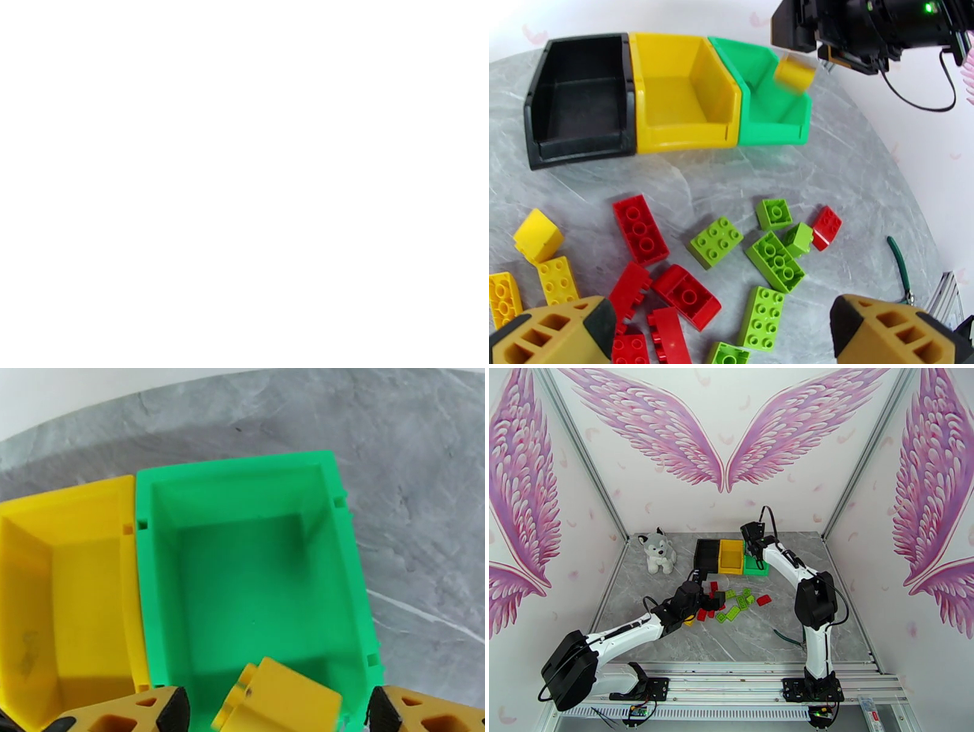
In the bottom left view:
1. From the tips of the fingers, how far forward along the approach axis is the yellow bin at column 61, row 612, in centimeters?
About 11.3 centimeters, forward only.
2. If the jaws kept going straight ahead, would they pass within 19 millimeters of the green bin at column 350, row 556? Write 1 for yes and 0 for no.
0
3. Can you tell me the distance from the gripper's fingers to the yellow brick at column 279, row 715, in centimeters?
Looks like 3.4 centimeters.
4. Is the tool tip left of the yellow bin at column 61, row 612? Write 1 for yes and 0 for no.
0
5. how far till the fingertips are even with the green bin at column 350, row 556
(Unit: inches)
3.8 inches more.
